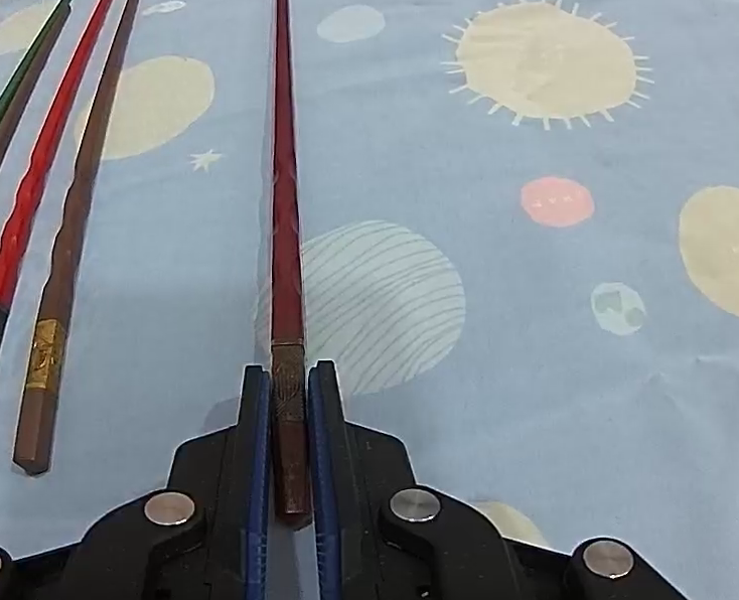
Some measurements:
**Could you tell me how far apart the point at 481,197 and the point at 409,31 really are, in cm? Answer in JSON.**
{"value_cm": 8.1}

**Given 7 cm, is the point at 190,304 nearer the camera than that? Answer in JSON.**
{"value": false}

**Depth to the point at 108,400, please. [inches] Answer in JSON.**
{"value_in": 5.4}

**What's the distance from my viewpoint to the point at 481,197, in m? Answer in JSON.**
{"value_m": 0.160}

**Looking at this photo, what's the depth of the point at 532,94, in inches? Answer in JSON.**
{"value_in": 7.1}

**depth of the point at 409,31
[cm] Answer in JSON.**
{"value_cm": 20.4}

